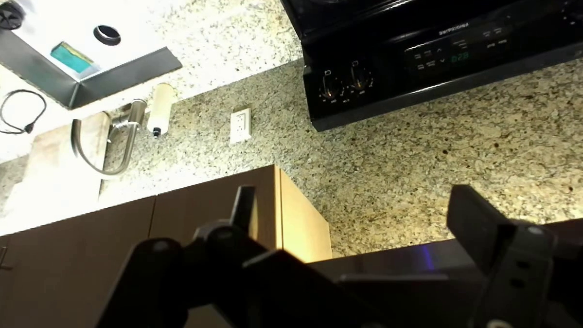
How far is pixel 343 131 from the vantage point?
954 mm

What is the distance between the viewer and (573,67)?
2.637 ft

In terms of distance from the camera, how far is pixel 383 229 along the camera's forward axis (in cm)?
79.1

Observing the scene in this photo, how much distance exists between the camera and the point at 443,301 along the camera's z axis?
89mm

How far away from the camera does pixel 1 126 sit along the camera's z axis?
1.358m

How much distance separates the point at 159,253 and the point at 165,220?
588 millimetres

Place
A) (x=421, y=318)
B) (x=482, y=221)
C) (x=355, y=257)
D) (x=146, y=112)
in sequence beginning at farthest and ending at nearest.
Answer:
(x=146, y=112), (x=355, y=257), (x=482, y=221), (x=421, y=318)

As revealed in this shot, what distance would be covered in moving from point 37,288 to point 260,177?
1.697 feet

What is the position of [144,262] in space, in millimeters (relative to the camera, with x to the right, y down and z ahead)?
(-41, 28, 99)

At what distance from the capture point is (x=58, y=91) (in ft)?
4.175

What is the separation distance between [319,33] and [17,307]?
94.1 centimetres

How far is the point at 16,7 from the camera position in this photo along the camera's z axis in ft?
3.515

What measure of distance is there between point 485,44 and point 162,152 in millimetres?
966

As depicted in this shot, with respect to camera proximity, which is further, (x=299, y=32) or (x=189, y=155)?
(x=189, y=155)

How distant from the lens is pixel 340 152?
3.044ft

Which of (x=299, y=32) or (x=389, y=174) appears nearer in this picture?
(x=389, y=174)

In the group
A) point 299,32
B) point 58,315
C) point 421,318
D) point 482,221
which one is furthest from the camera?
point 299,32

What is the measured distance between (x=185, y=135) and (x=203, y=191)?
575 mm

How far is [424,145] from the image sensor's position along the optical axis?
0.849 metres

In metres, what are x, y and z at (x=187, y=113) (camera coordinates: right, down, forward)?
(-0.357, -0.173, 1.221)

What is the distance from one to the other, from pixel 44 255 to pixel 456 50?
1012 millimetres

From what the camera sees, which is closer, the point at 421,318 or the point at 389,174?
the point at 421,318

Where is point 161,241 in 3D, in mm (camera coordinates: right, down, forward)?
(-39, 23, 107)
